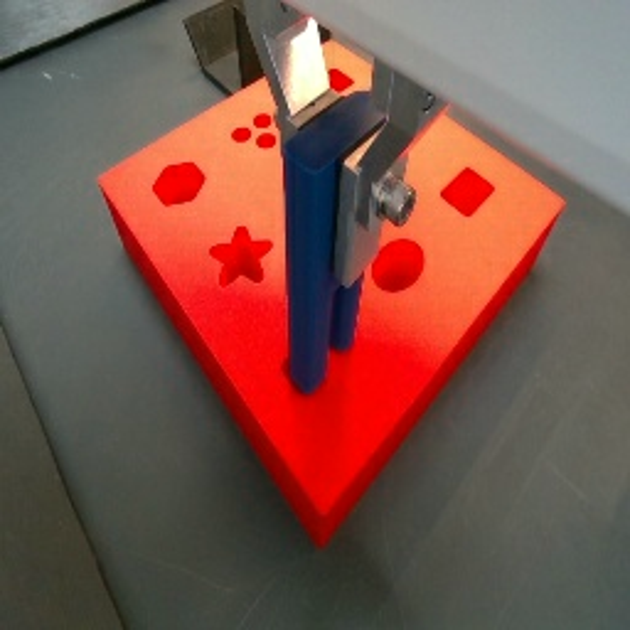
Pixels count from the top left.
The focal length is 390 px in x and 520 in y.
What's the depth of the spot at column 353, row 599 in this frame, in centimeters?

~19.4 cm

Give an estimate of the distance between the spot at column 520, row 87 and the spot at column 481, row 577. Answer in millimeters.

~197 mm

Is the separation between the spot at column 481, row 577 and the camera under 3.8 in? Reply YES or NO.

NO

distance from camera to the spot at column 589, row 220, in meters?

~0.321 m

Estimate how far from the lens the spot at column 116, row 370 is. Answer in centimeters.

~25.2 cm

